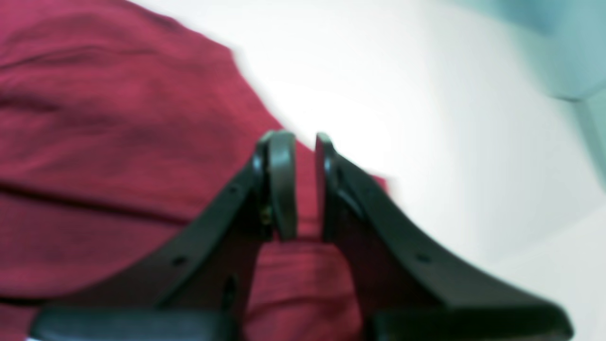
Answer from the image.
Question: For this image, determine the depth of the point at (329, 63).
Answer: About 0.211m

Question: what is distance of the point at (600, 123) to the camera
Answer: About 0.250m

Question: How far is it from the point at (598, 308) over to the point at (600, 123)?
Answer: About 0.175m

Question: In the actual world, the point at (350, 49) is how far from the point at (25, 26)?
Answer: About 0.228m

